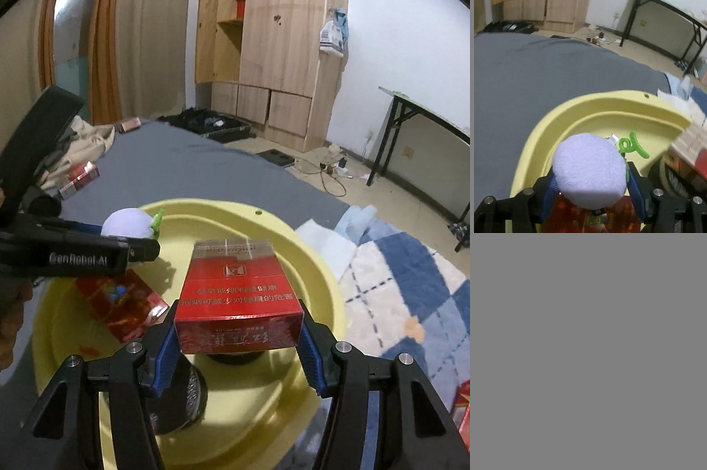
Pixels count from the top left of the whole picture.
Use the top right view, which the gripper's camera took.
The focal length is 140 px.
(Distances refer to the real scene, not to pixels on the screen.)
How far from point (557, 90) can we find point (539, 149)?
0.331 ft

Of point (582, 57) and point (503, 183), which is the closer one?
point (503, 183)

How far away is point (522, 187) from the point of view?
9.5cm

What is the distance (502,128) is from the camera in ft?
0.491

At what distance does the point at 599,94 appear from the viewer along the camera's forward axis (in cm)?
16.6

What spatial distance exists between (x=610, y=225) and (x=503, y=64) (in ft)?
0.918

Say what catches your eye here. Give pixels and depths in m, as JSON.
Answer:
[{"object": "lilac plush ball", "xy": [590, 171], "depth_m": 0.089}, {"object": "grey bed sheet", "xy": [514, 75], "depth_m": 0.198}]

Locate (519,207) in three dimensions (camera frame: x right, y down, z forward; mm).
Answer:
(-39, 48, 57)

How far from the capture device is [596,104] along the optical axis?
16.0 centimetres

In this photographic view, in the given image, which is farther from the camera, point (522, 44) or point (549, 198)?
point (522, 44)

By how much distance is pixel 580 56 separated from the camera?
25.3 centimetres

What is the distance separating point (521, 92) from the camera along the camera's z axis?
0.182 metres

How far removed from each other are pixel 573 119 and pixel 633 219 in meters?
0.115

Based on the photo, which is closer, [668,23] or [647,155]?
[647,155]

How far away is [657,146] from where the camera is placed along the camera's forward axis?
17.2cm

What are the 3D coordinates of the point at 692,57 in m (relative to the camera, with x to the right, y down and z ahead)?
(1.440, -0.888, 1.511)

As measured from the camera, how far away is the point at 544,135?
0.416ft

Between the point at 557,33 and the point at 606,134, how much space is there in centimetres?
165.7
